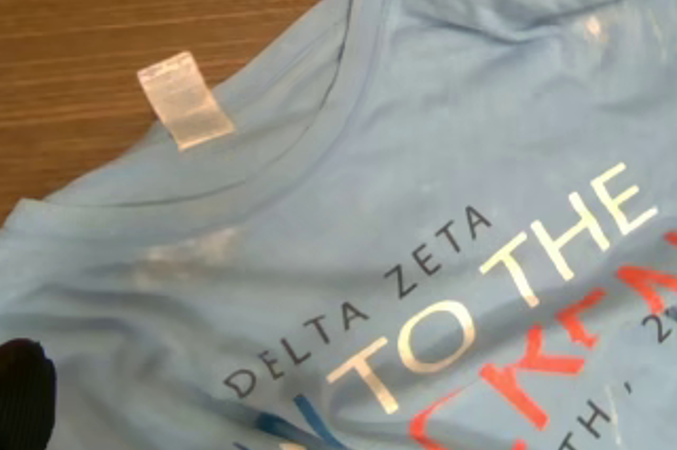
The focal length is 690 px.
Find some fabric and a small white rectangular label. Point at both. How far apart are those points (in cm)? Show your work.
Fabric: pixel (388, 307), depth ≈ 31.9 cm
Small white rectangular label: pixel (176, 89), depth ≈ 32.4 cm
Gap across the image ≈ 14.2 cm
Depth gap = 32.4 − 31.9 = 0.5 cm
Straight-line distance = √(gap across the image² + depth gap²) = √(14.2² + 0.5²) = 14.2 cm
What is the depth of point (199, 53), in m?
0.330
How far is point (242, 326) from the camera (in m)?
0.307
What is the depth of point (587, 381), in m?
0.326
